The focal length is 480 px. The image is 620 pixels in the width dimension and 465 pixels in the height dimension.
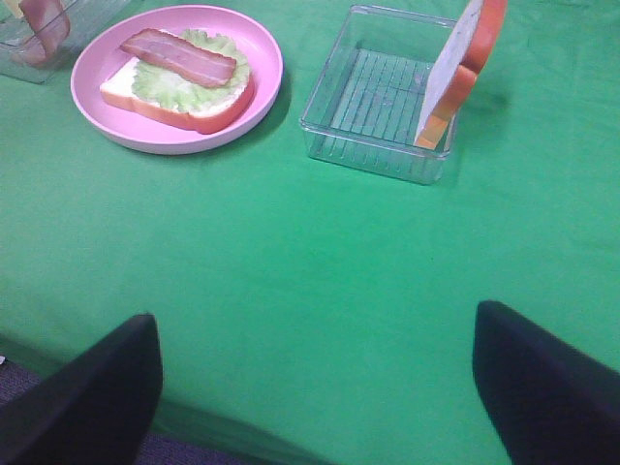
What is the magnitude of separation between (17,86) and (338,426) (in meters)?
0.453

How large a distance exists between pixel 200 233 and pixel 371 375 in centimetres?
17.6

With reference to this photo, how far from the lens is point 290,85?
0.509 m

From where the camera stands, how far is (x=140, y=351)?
106 millimetres

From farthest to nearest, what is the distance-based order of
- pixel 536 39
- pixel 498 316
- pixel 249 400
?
1. pixel 536 39
2. pixel 249 400
3. pixel 498 316

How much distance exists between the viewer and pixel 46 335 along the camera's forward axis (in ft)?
1.149

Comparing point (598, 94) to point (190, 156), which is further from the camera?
point (598, 94)

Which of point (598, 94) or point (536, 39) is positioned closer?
point (598, 94)

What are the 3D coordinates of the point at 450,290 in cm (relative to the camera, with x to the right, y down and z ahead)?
(10.8, 5.7, 37.3)

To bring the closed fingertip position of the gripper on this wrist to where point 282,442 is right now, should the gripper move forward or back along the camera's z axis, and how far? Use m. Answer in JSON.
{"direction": "forward", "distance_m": 0.195}

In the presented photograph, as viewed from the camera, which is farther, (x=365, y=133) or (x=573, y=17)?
(x=573, y=17)

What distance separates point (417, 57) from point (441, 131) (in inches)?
6.17

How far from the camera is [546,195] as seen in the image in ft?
1.409

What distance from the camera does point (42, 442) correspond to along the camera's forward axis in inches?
2.74

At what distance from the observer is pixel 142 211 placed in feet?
1.353

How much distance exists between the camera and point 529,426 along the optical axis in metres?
0.096

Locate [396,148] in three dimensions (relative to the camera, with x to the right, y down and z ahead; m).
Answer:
(0.073, -0.056, 0.407)

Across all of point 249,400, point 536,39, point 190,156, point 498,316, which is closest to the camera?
point 498,316

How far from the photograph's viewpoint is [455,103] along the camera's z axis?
39.7 cm

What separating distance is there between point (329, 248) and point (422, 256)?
75mm

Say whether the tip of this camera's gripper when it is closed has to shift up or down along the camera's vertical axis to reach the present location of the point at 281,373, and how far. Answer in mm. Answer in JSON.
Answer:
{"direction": "down", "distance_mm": 78}

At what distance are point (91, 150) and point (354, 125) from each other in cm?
24.8

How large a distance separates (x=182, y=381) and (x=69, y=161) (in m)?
0.236

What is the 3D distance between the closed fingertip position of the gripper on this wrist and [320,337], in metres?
0.237

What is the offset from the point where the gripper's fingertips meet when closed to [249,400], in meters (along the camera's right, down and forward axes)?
(-0.041, 0.093, 0.205)

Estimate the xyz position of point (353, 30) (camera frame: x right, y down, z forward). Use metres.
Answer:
(0.047, -0.203, 0.534)

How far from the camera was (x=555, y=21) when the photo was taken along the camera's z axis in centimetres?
58.2
